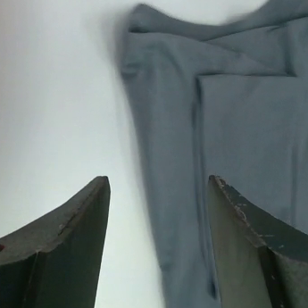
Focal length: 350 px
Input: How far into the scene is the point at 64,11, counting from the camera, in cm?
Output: ~27.0 cm
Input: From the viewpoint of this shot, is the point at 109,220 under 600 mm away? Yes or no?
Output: Yes
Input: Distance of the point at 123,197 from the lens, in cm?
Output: ~28.7 cm
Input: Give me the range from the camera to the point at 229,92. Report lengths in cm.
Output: ~30.5 cm
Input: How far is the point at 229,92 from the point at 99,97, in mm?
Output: ~113 mm
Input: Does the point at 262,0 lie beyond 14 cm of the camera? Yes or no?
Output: Yes
